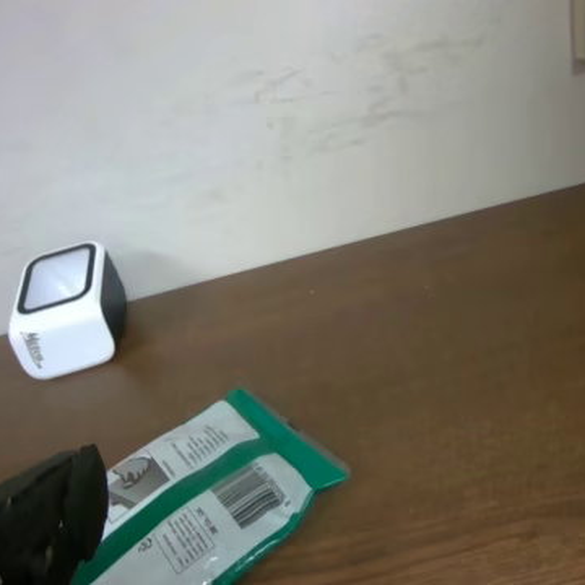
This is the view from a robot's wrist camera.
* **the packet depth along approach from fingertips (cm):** 16.1
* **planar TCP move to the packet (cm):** 8.4 left, 16.7 down
